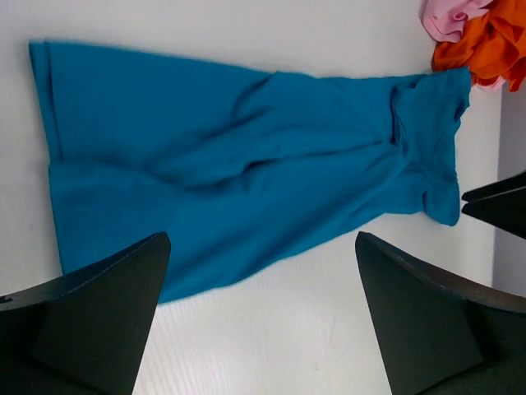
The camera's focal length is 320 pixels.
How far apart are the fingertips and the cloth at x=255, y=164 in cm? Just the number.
14.3
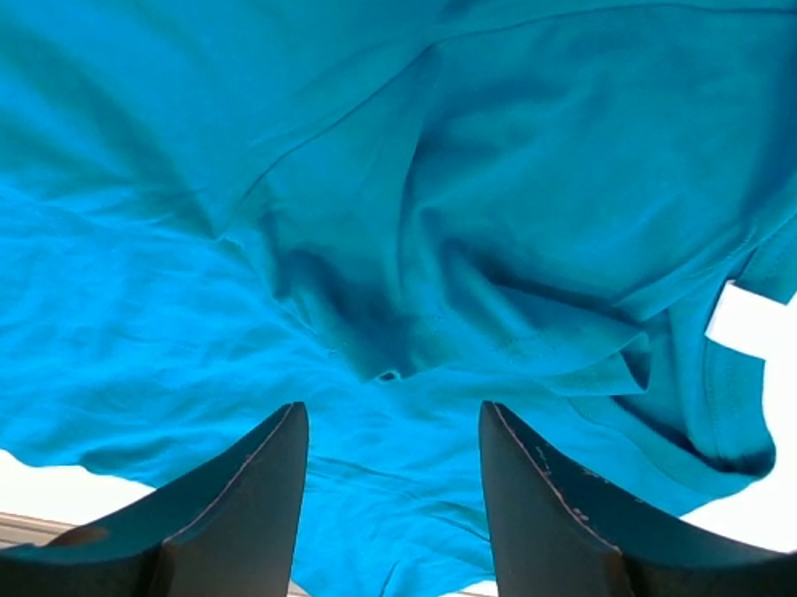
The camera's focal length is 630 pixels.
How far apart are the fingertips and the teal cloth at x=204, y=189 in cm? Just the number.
12.0
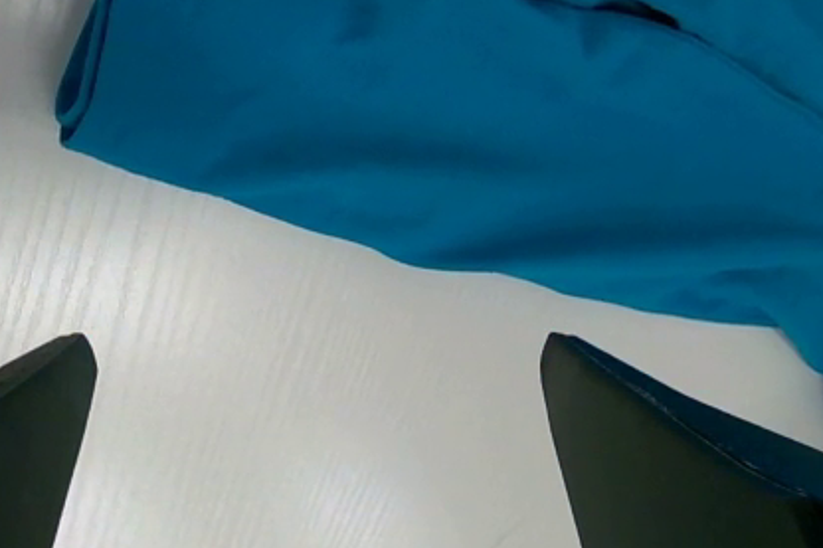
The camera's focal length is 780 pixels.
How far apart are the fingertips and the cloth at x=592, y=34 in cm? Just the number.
14.7
